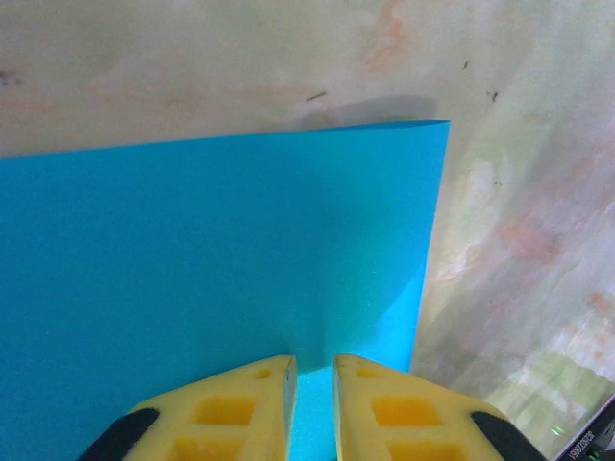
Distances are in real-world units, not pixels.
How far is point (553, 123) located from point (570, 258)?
0.280 ft

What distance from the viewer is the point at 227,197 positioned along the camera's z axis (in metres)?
0.066

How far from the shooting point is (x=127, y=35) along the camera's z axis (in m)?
0.051

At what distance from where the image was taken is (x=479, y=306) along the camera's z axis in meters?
0.141

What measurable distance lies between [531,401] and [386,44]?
0.239 meters

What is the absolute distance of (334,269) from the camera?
0.286 feet

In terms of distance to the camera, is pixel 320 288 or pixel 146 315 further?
pixel 320 288

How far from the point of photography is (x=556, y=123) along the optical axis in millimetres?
127

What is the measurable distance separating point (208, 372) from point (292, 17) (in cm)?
6.9

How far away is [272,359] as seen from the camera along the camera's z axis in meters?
0.085

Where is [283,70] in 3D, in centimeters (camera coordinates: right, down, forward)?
(-0.4, -2.8, 6.6)

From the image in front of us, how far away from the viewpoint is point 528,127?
4.63 inches

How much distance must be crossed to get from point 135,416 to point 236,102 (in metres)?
0.055

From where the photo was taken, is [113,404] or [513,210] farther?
[513,210]

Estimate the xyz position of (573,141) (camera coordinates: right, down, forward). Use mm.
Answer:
(99, -33, 139)

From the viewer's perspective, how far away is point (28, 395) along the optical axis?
0.060 metres

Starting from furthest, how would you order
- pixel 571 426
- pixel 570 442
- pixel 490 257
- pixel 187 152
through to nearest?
1. pixel 570 442
2. pixel 571 426
3. pixel 490 257
4. pixel 187 152

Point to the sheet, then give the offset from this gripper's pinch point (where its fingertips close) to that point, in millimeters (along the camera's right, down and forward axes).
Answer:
(221,250), offset (-17, -26, -26)
